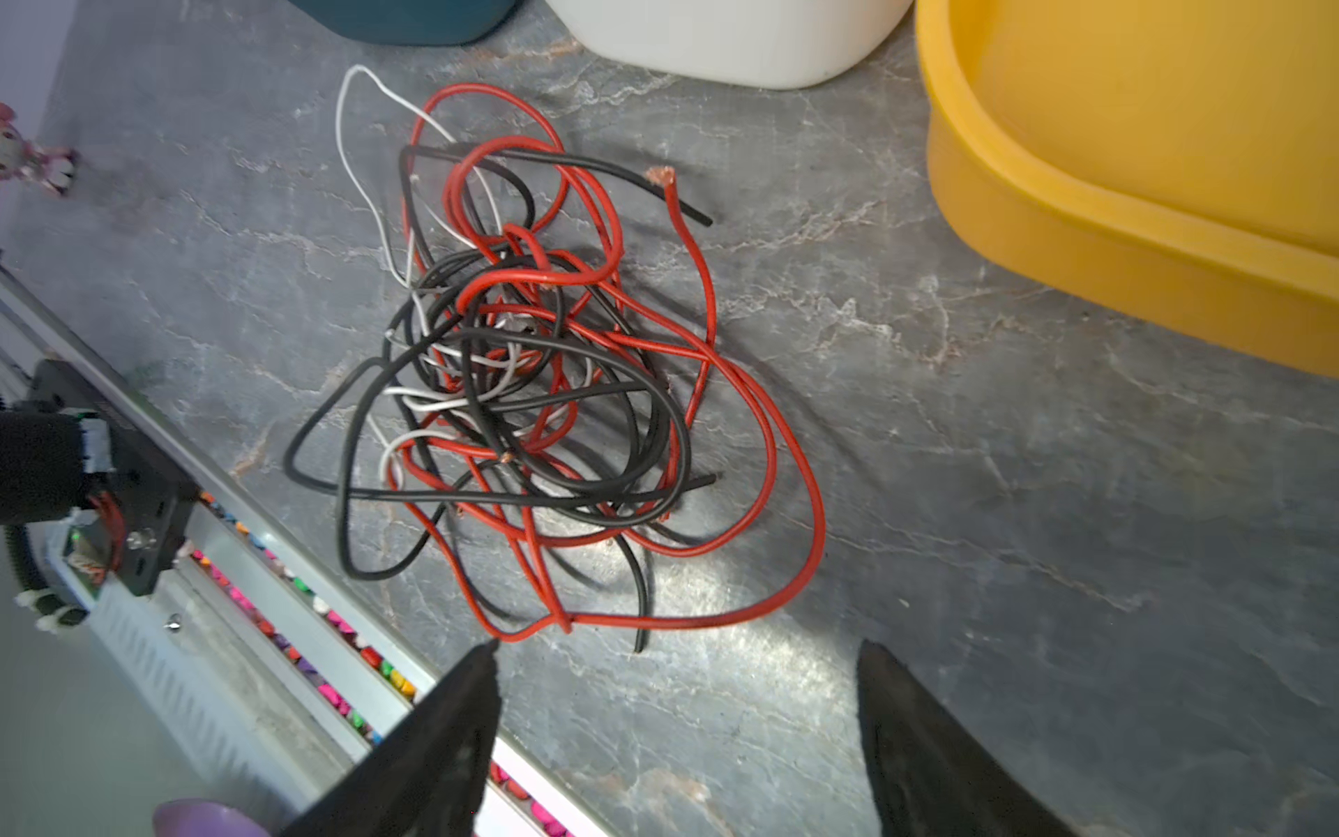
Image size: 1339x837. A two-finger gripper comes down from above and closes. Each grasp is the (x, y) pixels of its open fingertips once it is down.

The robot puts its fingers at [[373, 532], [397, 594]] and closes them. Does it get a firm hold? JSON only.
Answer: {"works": true}

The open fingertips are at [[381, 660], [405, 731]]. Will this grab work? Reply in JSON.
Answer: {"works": false, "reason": "misses"}

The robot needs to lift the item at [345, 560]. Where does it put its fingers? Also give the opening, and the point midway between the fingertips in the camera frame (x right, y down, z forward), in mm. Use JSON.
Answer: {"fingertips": [[374, 531], [396, 595]], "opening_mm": 27, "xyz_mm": [-121, 62, 194]}

